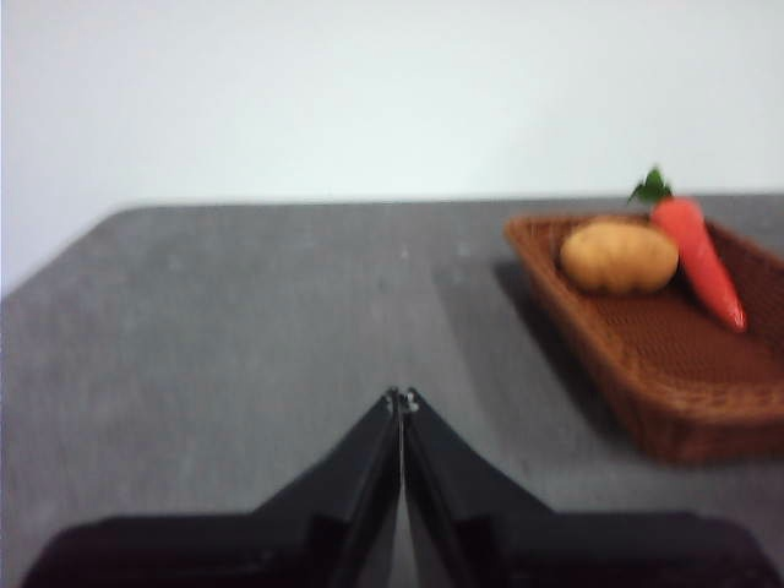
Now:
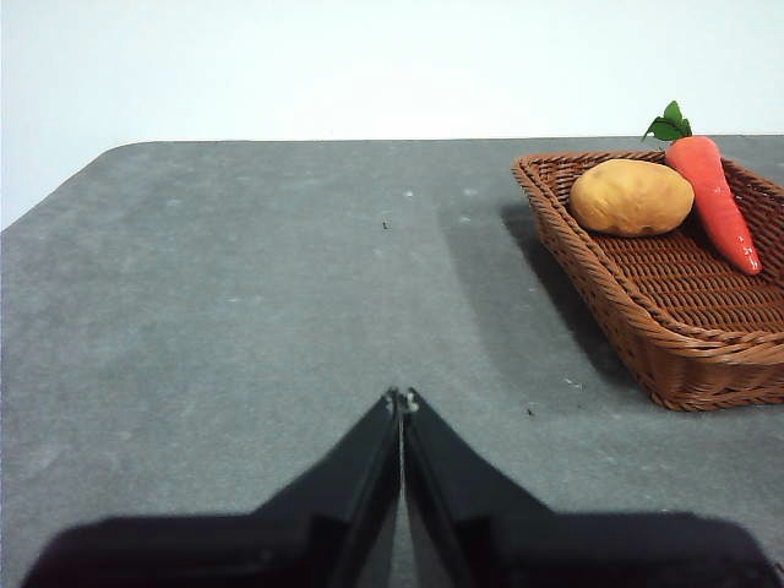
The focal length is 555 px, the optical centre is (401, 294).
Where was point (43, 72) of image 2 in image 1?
[53, 141]
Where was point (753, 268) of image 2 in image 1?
[739, 327]
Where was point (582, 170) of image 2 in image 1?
[570, 232]
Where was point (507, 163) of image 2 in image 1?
[499, 223]
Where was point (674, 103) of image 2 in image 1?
[655, 170]
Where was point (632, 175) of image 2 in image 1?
[618, 238]
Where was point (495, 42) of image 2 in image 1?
[484, 114]
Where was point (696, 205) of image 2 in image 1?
[681, 266]
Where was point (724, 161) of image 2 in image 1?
[707, 223]
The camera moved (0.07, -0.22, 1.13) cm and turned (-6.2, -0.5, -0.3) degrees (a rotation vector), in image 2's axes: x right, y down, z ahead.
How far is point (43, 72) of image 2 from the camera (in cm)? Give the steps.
In image 1: (53, 141)
Lens distortion: small
Without the rotation = (53, 141) rotated by (6.2, 0.5, 0.3) degrees = (48, 73)
Disparity in x = 48 - 43 = 5 px, too small to triangulate
Estimated depth ≈ 66.5 cm
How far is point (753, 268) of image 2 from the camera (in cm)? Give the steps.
In image 1: (739, 327)
Lens distortion: small
Without the rotation = (739, 327) rotated by (6.2, 0.5, 0.3) degrees = (745, 269)
Disparity in x = 745 - 753 = -8 px, too small to triangulate
Estimated depth ≈ 40.2 cm
